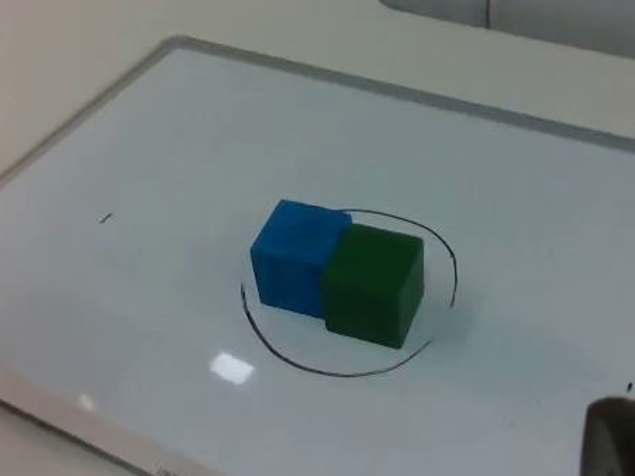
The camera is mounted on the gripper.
dist point column 379, row 121 to point column 26, row 130? In m, please.
0.298
Give the pixel coordinates of a blue cube.
column 296, row 258
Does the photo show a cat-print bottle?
No.
Point to a green cube, then give the depth in m.
column 372, row 283, 0.481 metres
